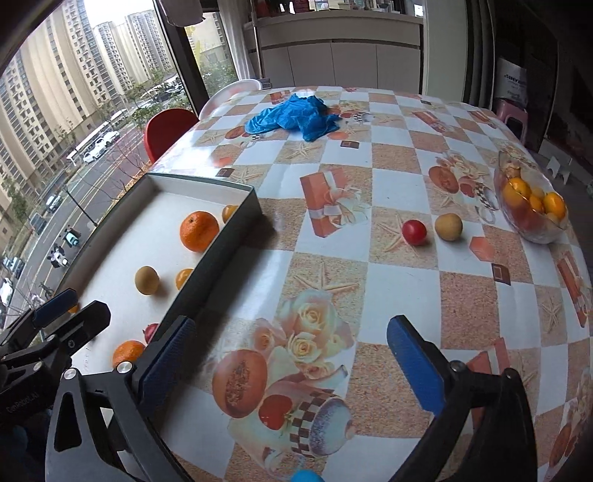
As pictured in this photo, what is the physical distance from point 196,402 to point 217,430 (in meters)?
0.028

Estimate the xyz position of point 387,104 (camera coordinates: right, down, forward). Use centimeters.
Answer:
(20.0, -30.8, 36.6)

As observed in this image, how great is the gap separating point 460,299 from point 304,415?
148 mm

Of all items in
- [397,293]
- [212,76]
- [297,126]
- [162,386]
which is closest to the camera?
[162,386]

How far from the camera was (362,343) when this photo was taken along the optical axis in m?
0.145

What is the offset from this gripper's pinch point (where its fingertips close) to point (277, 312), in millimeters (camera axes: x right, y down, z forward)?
(-12, 9, 40)

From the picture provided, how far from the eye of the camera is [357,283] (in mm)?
171

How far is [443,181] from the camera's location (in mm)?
220

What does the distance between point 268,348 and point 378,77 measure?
1.627 metres

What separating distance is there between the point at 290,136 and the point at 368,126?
12.7cm

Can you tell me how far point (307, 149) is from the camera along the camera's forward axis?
29.0 centimetres

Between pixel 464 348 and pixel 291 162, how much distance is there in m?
0.275

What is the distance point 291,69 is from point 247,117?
4.066 ft

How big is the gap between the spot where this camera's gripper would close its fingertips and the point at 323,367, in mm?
48

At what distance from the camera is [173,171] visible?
326mm

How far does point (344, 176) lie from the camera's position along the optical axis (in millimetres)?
244

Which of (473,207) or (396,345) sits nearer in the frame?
(396,345)

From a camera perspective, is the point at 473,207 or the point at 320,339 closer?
the point at 320,339

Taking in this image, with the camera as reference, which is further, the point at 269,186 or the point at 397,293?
the point at 269,186

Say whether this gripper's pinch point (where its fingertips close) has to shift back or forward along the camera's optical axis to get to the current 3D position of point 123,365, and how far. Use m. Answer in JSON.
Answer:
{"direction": "back", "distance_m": 0.067}

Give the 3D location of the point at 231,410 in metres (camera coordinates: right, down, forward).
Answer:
(-0.042, 0.112, 0.131)

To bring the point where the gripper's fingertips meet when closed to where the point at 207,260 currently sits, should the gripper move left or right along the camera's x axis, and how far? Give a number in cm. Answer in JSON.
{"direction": "left", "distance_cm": 6.7}

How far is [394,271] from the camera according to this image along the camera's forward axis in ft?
0.560

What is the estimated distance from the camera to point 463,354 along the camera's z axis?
121 millimetres

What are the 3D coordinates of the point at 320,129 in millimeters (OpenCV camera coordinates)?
(45, -187, 307)

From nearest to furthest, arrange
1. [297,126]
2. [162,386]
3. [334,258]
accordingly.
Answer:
1. [162,386]
2. [334,258]
3. [297,126]

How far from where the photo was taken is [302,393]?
132 millimetres
